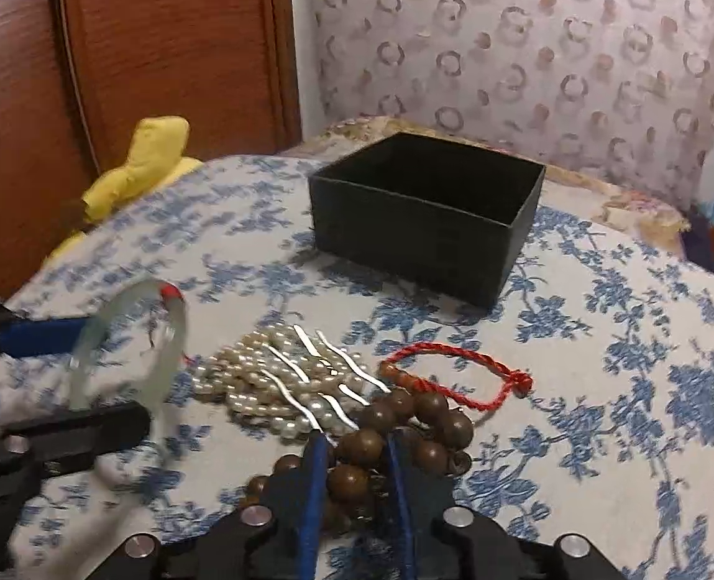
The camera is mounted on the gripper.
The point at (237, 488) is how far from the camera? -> 13.6 centimetres.
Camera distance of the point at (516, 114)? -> 174.3 centimetres.
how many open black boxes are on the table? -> just one
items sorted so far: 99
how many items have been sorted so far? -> 99 items
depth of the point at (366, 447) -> 11.7 centimetres.
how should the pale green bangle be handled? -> grip it gently and don't drop it, since it could crack.
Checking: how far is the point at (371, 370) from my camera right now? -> 18.2 centimetres.
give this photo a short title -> jewelry on a floral tablecloth
